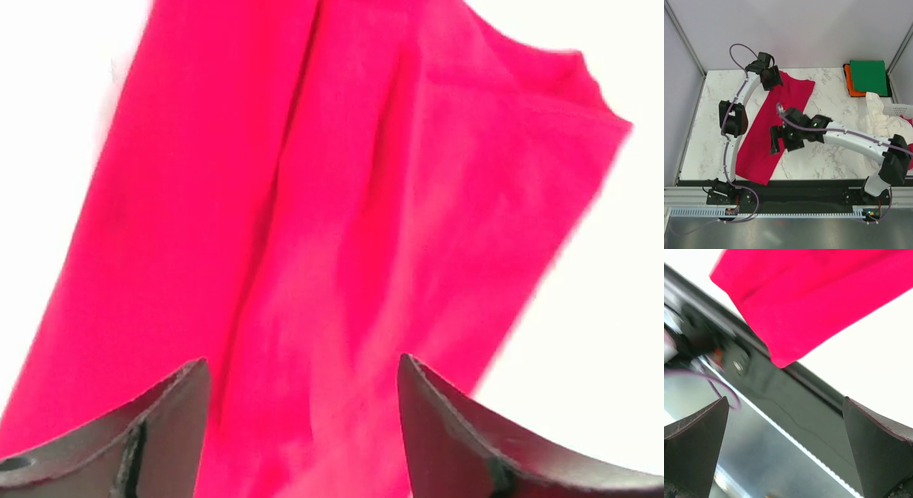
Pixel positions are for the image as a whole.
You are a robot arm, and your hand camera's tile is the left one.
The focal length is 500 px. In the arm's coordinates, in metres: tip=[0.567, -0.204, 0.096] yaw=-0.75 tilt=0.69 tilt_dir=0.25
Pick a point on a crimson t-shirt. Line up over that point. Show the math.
Crimson t-shirt: at (324, 227)
Going straight down, the gripper lands at: (232, 300)
Gap right in the picture ≈ 0.044 m
Gap up in the picture ≈ 0.027 m
Picture right, in the arm's axes = (cos(yaw), sin(yaw)) = (cos(-0.75), sin(-0.75)) = (0.732, -0.682)
Picture up, in the arm's axes = (-sin(yaw), cos(yaw)) = (0.682, 0.732)
Move = gap right · picture right + gap up · picture up = 0.044 · (0.732, -0.682) + 0.027 · (0.682, 0.732) = (0.051, -0.010) m
Goal = tip + move = (0.567, -0.204) + (0.051, -0.010) = (0.618, -0.214) m
Distance to move = √(0.051² + (-0.010)²) = 0.052 m
Lined up before moving (within 0.02 m)? 0.052 ≥ 0.02, so no
